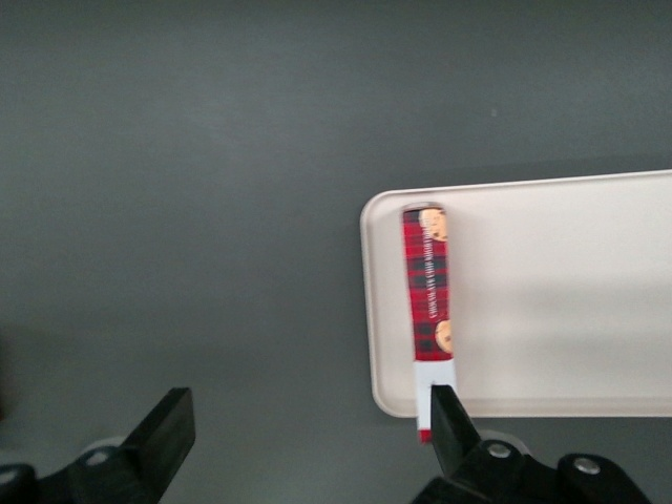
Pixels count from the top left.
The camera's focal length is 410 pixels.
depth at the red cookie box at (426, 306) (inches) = 15
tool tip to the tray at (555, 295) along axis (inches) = 10
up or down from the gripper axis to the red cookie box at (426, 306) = down
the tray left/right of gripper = right
